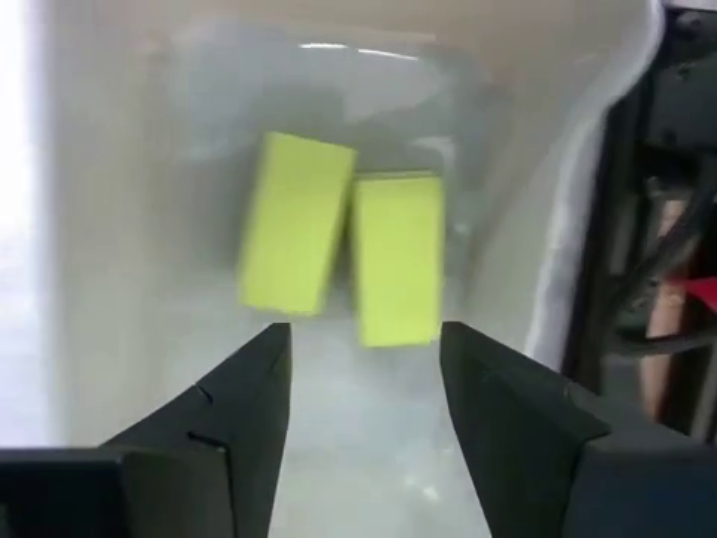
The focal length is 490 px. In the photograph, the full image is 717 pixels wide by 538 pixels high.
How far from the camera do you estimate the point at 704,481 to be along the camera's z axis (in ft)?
0.15

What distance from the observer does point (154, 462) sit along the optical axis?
0.130ft

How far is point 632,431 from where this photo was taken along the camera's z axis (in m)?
0.06

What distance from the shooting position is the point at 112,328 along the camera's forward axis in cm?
19.6

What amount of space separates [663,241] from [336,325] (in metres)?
0.13

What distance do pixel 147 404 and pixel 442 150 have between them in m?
0.16

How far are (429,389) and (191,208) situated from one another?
0.421 feet

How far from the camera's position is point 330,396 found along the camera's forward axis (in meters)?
0.22

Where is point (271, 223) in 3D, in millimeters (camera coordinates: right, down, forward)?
(-30, -16, 166)

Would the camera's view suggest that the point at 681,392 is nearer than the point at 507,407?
No

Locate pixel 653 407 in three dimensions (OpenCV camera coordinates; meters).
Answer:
(0.133, 0.062, 0.226)

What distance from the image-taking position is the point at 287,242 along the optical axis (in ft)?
0.55

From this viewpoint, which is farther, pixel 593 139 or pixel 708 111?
pixel 593 139

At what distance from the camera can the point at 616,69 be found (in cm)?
12.8

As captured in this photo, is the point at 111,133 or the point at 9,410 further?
the point at 9,410

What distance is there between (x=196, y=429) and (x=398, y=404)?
0.551 ft

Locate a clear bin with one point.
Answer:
[126, 180]

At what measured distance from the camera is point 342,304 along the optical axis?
205 mm
